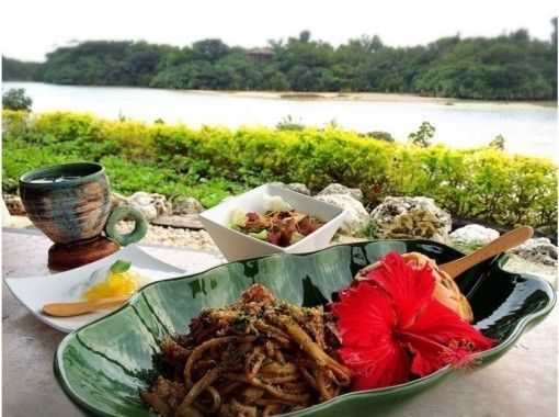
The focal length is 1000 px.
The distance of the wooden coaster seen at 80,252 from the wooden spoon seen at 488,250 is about 400 millimetres.
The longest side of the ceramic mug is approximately 132 millimetres.
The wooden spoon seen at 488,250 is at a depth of 891 millimetres.
